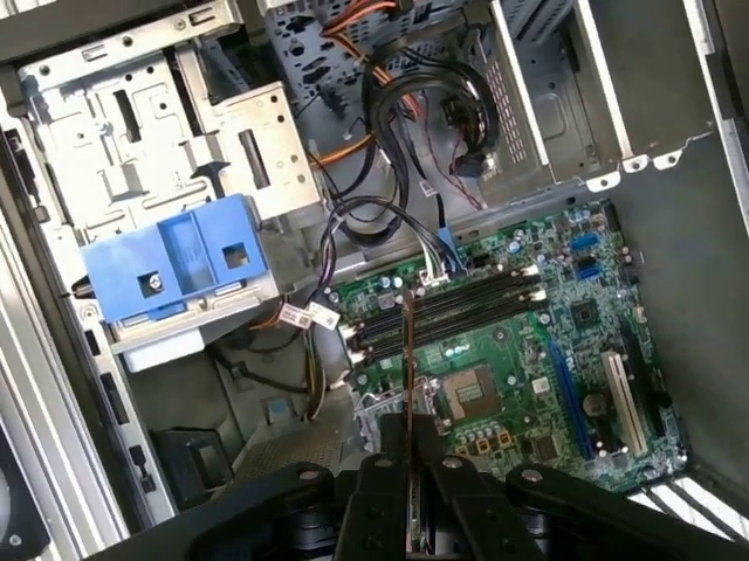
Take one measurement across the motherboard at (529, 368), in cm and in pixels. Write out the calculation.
Actual span ≈ 25.1 cm
Edges: (355, 415), (650, 336)
Span in the image = √((650 − 355)² + (415 − 336)²) = 305 px
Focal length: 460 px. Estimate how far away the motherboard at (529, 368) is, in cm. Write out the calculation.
Depth = focal length × actual span / span in the image = 460 × 25.1 / 305 = 37.9 cm
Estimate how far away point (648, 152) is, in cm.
23.7
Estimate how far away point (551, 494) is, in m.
0.100
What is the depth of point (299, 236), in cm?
35.1
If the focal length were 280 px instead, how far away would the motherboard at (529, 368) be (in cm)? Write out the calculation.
Depth = focal length × actual span / span in the image = 280 × 25.1 / 305 = 23.0 cm
